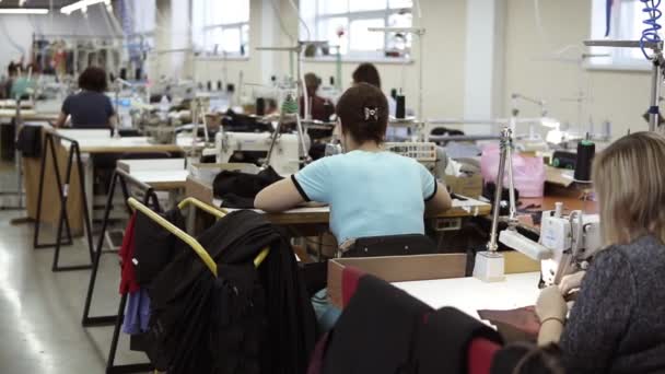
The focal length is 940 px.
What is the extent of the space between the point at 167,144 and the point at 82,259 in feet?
2.89

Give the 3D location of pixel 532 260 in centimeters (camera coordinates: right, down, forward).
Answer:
(54, 20, 254)

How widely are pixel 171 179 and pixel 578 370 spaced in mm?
2921

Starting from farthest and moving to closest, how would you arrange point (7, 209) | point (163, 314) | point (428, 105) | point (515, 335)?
point (428, 105) → point (7, 209) → point (163, 314) → point (515, 335)

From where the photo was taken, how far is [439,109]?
8156mm

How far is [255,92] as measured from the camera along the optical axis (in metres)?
9.48

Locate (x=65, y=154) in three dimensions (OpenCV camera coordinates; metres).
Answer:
(-1.65, -0.20, 5.83)

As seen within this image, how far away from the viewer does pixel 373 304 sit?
167 cm

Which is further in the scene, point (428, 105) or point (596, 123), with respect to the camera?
point (428, 105)

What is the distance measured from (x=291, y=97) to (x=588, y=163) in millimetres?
1589

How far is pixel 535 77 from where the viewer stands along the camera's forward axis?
23.5 ft

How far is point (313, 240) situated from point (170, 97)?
5818mm

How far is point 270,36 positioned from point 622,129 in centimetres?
614

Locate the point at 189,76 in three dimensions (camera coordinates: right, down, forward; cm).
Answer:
(-200, -156, 1323)

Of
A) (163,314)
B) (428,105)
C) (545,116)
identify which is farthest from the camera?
(428,105)

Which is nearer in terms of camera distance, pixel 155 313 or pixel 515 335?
pixel 515 335

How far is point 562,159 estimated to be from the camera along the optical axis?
466 cm

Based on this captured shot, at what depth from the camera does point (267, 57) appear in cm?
1162

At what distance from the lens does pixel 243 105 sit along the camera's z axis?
31.4 feet

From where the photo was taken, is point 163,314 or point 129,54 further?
point 129,54

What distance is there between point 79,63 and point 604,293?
9.87m

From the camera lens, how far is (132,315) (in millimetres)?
2930

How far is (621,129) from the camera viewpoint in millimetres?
6270
